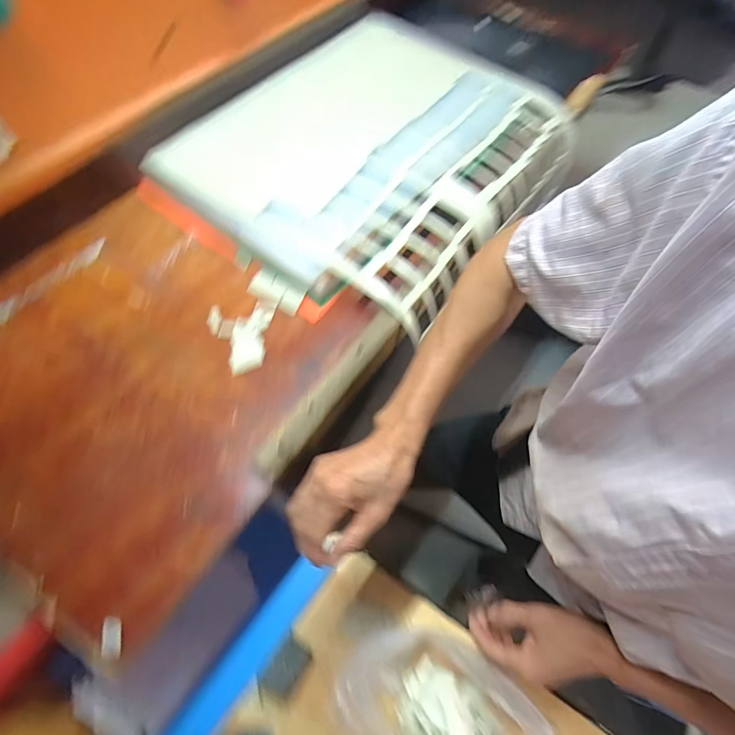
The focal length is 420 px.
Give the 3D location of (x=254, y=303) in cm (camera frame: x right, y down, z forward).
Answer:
(-15.4, -8.7, 58.3)

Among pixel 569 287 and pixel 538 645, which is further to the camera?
pixel 538 645

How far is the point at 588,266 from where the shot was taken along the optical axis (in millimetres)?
324

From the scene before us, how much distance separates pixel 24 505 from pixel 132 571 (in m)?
0.138

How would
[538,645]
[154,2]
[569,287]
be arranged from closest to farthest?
[569,287] < [538,645] < [154,2]

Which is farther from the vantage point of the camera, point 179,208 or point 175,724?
point 179,208

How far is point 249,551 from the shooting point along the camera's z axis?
61.0 centimetres

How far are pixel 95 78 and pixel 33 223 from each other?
29.1cm

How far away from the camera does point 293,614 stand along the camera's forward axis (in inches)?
23.42

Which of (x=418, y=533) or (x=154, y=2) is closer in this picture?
(x=154, y=2)

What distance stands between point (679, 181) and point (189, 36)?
773 mm

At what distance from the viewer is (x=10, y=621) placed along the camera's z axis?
0.518 meters

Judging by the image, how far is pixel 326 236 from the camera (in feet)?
1.959

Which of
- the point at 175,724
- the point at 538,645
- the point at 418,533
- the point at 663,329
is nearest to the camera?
the point at 663,329

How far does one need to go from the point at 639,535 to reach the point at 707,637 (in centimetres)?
8.6

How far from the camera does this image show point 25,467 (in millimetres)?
465

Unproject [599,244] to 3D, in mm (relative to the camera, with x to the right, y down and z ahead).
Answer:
(176, -93, 311)

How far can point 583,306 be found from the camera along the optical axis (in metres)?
0.337

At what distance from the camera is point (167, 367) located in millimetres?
534

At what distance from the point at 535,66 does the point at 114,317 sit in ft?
3.220

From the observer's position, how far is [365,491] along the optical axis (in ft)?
1.252

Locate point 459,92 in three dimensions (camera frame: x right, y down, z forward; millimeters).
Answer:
(162, -480, 734)

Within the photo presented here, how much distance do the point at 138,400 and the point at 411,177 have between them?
0.500 meters
